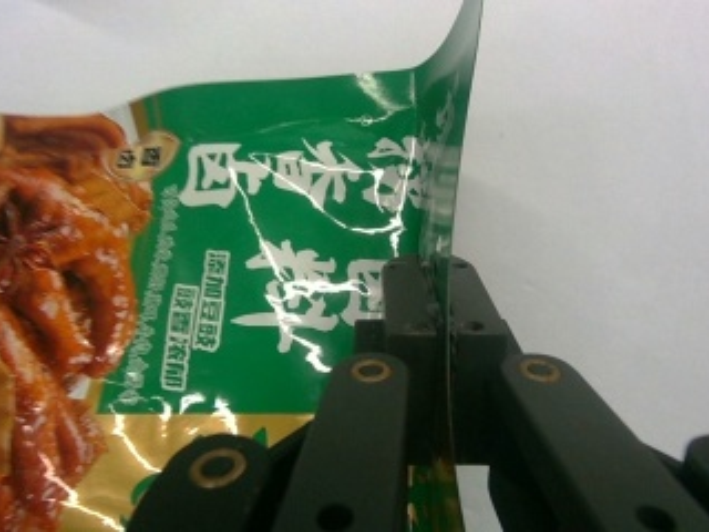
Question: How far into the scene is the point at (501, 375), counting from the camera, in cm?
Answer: 7.2 cm

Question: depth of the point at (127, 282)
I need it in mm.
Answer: 139 mm

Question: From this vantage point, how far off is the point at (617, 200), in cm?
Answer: 16.2 cm

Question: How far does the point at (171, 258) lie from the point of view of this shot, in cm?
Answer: 14.1 cm

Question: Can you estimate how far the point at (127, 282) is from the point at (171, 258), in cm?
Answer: 1.4 cm

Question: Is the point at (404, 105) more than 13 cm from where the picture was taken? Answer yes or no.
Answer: Yes

